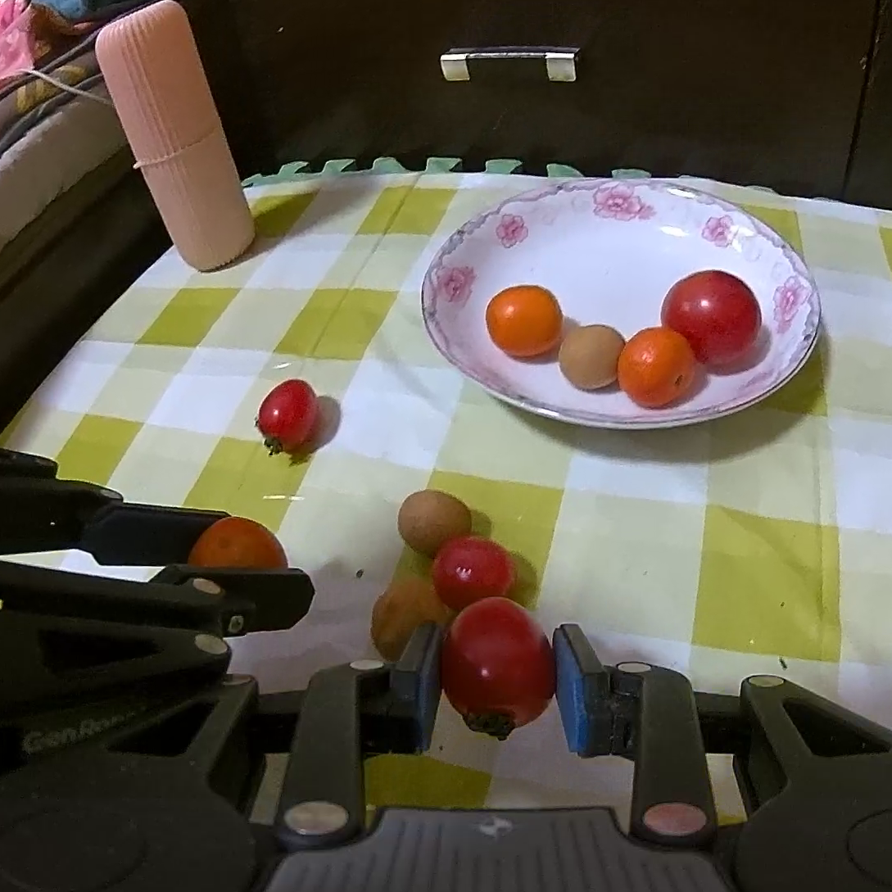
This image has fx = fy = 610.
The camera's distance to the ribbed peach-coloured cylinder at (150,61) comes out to twenty-four centimetres.
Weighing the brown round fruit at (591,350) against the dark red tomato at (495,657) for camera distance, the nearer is the dark red tomato.
